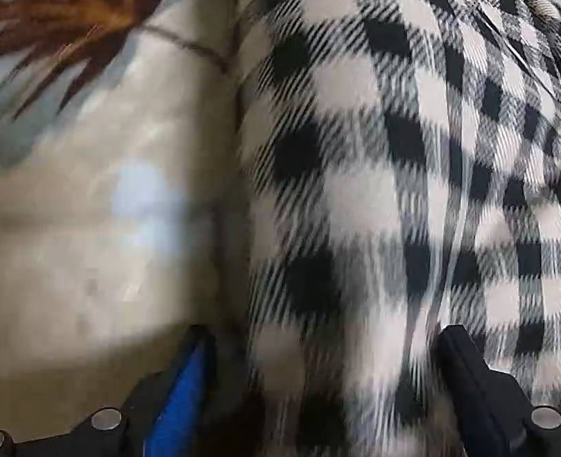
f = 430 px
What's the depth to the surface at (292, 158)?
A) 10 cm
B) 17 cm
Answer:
A) 10 cm
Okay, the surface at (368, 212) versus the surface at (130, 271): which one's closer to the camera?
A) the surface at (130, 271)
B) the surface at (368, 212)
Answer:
B) the surface at (368, 212)
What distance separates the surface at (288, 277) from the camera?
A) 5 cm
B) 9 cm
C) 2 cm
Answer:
B) 9 cm
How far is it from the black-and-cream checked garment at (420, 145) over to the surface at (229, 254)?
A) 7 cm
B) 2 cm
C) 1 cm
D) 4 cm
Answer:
A) 7 cm
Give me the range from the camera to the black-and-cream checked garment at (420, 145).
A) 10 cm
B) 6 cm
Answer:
A) 10 cm
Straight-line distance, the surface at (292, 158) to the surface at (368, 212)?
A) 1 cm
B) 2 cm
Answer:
B) 2 cm
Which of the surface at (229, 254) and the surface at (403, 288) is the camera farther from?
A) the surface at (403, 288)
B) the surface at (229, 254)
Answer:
B) the surface at (229, 254)
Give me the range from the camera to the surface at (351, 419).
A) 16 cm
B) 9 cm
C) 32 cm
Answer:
B) 9 cm
